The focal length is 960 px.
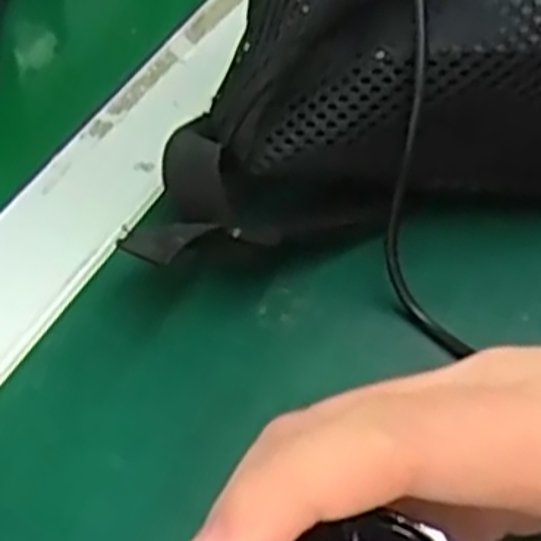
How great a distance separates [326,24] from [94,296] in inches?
4.14

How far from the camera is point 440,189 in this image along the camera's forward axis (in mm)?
302

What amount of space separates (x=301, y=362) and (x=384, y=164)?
64 millimetres

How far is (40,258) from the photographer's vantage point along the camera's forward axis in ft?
0.960

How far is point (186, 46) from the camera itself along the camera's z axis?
373 mm

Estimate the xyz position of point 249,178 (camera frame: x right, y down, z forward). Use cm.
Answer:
(-0.6, -2.8, 28.9)

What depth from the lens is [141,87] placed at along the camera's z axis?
1.161 ft

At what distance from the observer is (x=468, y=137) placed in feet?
0.955

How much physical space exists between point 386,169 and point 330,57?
37mm

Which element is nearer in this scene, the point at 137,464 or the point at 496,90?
the point at 137,464

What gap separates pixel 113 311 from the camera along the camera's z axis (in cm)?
28.3

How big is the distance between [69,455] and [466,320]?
121 mm

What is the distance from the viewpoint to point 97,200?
1.024 feet

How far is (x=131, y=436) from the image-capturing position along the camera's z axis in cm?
25.7

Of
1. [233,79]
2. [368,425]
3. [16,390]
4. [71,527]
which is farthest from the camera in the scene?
[233,79]

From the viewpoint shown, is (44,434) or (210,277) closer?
(44,434)

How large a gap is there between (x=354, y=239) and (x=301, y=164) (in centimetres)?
2.9

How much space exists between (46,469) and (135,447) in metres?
0.024

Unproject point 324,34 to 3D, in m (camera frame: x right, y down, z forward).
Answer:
(0.016, -0.069, 0.280)

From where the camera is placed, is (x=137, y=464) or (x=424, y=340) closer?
(x=137, y=464)

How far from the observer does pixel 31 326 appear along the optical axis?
27.7 cm

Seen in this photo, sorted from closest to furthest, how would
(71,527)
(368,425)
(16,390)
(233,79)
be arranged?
(368,425) < (71,527) < (16,390) < (233,79)

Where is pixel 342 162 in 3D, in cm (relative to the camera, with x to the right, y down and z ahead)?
(2.1, -3.2, 28.7)
